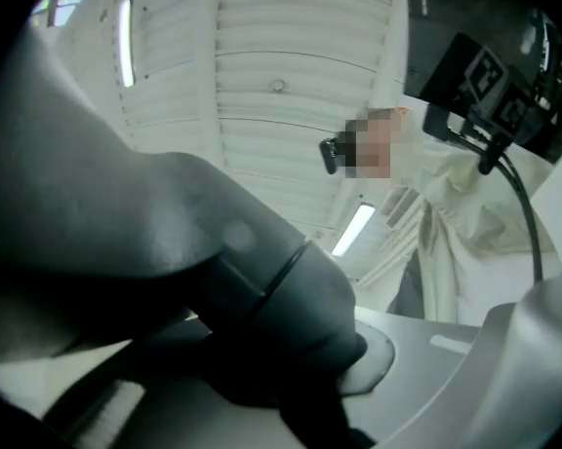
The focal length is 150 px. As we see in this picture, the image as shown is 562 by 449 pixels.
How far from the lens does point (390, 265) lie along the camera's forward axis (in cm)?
218.3

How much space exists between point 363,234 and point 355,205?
2.161 ft

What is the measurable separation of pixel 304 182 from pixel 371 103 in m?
1.204

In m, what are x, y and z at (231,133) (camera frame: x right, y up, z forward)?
(-0.617, 1.122, 1.625)

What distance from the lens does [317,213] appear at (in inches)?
88.94

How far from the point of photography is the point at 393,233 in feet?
6.890

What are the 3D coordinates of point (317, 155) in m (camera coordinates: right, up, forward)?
(0.422, 0.818, 1.607)

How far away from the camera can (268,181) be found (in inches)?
80.21

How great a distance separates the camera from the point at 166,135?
1.705 metres

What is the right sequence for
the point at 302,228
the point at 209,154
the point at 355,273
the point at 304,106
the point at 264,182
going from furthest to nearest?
the point at 355,273
the point at 302,228
the point at 264,182
the point at 209,154
the point at 304,106

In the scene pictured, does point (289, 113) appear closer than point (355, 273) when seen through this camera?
Yes

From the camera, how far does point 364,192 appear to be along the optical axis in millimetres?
1778

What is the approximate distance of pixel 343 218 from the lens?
2188 mm

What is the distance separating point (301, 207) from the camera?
2249 millimetres

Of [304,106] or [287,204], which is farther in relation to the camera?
[287,204]

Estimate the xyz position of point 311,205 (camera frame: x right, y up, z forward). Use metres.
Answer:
(0.459, 0.296, 2.165)

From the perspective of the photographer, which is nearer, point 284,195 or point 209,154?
point 209,154

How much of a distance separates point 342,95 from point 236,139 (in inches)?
51.04

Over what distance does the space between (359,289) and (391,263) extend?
120.7 cm

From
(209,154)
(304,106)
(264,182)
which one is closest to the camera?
(304,106)

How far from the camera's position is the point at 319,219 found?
7.684 ft

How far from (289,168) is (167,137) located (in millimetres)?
1901

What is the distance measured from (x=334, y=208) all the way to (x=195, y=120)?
218.9cm
